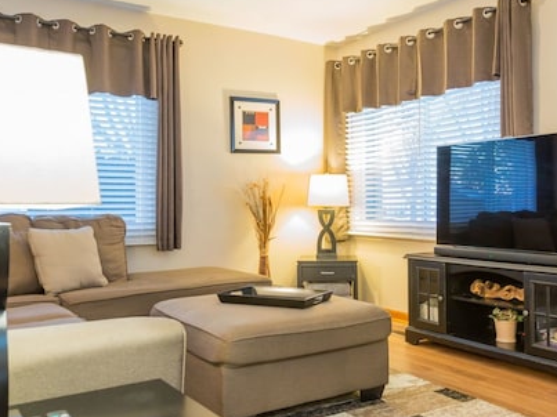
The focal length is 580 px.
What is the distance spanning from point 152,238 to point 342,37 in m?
2.44

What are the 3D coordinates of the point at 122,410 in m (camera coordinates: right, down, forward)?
(-0.36, 0.46, 1.37)

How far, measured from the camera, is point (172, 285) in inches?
149

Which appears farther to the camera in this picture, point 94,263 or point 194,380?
point 94,263

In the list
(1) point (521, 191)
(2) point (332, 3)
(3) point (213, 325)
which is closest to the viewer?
(3) point (213, 325)

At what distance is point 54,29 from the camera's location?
418 centimetres

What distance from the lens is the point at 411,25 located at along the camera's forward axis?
15.1 ft

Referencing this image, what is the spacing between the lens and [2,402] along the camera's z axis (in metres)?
1.13

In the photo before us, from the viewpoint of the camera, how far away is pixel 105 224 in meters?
4.14

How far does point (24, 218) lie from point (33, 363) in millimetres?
2598

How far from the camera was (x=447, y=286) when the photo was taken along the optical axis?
380cm

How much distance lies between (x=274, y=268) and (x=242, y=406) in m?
2.75

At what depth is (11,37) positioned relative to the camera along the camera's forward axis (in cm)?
407

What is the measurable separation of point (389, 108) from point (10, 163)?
415 cm

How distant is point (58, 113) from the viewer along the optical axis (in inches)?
45.0

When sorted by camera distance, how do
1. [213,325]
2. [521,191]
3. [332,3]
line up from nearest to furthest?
[213,325] → [521,191] → [332,3]

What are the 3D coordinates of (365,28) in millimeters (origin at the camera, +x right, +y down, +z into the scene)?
(751, -1550, 4978)

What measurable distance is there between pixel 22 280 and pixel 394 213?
281 cm

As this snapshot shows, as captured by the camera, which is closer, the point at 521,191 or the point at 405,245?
the point at 521,191

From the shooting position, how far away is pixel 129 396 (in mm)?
1466

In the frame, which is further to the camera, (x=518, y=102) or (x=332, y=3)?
(x=332, y=3)

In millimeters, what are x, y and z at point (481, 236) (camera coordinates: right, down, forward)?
(1337, 186, 3757)

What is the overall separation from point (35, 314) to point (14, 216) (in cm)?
122
